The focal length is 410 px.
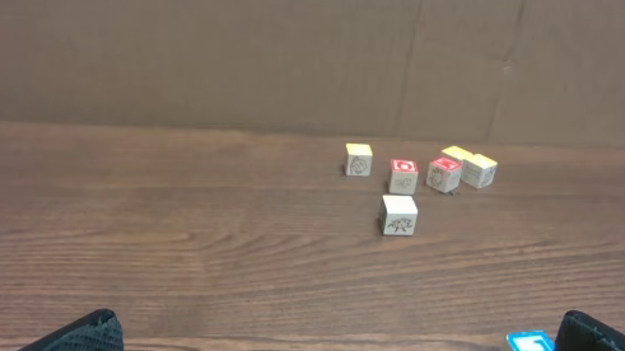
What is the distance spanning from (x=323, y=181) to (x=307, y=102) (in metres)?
0.156

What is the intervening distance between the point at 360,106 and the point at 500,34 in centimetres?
21.5

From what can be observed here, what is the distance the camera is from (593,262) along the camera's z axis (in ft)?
1.265

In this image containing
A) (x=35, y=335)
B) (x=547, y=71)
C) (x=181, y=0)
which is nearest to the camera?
(x=35, y=335)

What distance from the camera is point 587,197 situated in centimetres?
49.9

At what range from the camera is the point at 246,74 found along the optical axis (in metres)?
0.585

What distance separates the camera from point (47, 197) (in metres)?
0.439

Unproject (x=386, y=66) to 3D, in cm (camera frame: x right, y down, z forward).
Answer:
(10.4, -15.2, 58.0)

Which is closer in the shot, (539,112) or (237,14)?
(237,14)

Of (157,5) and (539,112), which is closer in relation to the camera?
(157,5)

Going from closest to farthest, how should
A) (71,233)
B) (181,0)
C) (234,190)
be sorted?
(71,233)
(234,190)
(181,0)

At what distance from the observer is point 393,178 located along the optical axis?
1.545ft

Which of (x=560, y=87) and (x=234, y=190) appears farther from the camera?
(x=560, y=87)

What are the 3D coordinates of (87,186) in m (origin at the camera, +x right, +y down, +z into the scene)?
(-0.246, 0.012, 0.463)

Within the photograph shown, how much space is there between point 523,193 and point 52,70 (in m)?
0.642

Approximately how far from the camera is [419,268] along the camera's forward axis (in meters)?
0.368

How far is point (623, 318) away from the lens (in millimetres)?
324

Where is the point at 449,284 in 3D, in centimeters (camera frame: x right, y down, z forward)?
(12.0, 9.5, 35.1)

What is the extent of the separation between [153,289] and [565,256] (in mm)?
382

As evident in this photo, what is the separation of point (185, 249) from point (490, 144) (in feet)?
1.579

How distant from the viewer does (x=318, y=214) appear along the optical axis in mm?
437

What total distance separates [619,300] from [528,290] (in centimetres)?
7.9

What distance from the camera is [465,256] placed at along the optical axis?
15.20 inches
